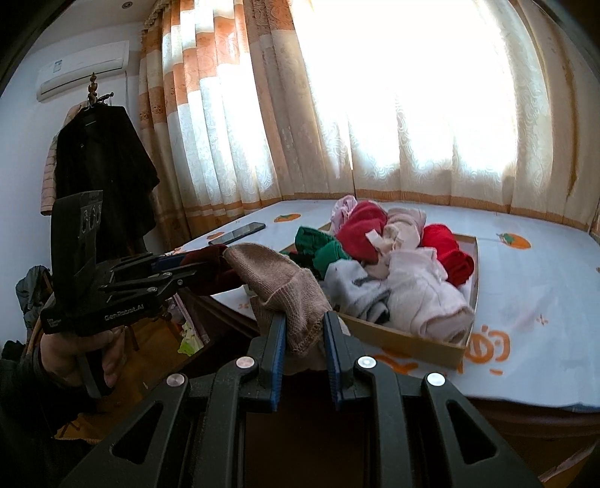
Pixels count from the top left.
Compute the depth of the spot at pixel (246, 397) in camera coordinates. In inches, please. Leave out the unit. 2.5
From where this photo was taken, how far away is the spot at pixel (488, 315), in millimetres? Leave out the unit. 227
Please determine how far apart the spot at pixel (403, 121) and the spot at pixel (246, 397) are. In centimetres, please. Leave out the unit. 72.4
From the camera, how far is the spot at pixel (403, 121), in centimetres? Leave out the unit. 54.2
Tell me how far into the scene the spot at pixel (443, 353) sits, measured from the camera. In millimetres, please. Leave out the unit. 173
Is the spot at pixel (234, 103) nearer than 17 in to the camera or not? No.
